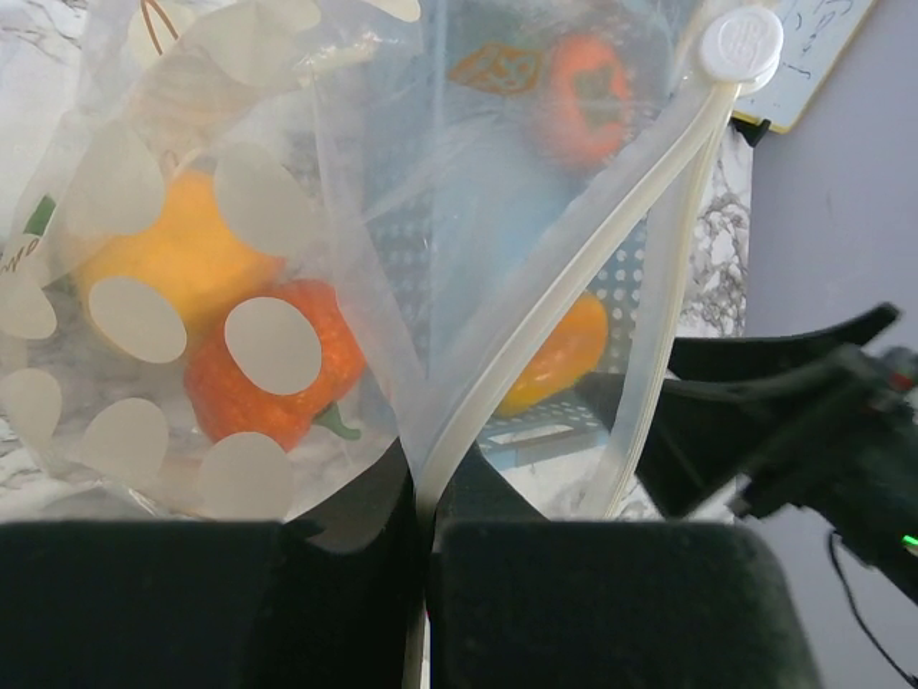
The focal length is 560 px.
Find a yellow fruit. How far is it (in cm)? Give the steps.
Pixel: (190, 257)
Edge pixels: (140, 232), (217, 318)
Apparent size = √((217 - 140)² + (318 - 232)²) = 115 px
Physical size ≈ 4.3 cm
Distance = focal length · physical size / apparent size = 560 · 4.3 / 115 = 20.9 cm
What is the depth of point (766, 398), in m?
0.217
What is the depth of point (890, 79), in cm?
61.3
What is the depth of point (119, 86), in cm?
24.2
